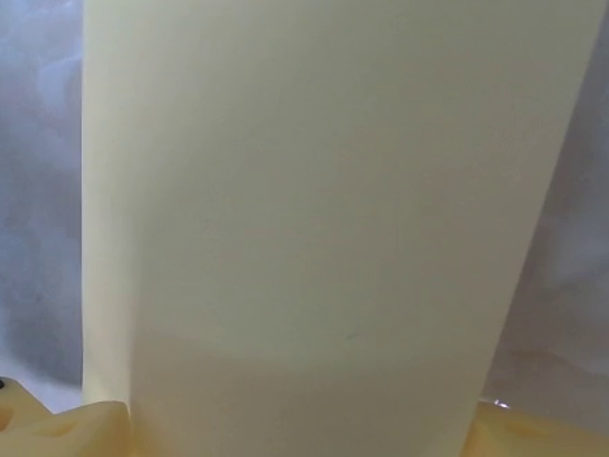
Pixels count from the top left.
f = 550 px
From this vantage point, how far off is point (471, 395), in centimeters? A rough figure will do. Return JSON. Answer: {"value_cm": 8}
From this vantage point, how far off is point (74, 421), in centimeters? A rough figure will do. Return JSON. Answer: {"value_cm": 8}
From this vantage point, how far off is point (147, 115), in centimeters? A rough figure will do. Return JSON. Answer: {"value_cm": 8}
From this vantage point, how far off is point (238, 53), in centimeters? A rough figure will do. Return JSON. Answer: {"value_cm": 7}
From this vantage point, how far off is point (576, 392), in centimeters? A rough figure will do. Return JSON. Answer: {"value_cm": 9}
